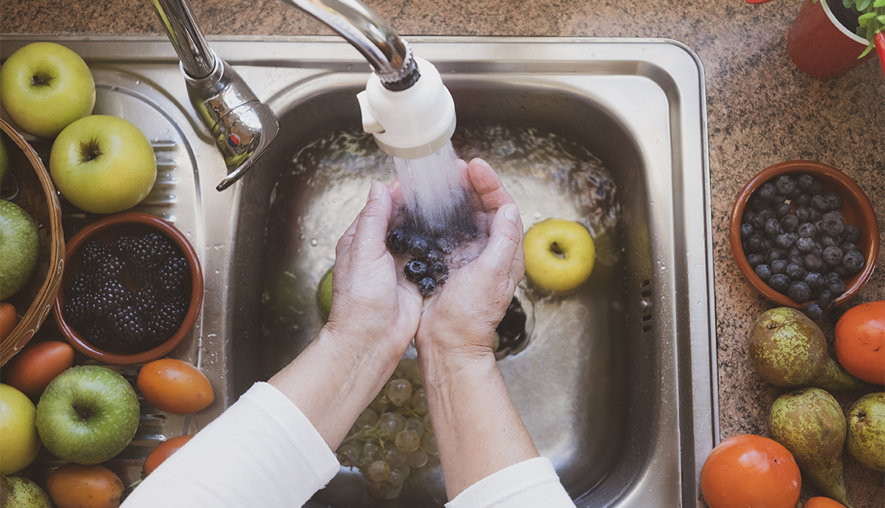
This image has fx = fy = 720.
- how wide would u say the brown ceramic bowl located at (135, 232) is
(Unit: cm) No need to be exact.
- 12 cm.
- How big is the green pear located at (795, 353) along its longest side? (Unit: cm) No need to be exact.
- 10 cm.
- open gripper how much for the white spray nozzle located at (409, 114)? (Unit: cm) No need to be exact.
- 5 cm.
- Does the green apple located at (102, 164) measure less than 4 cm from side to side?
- No.
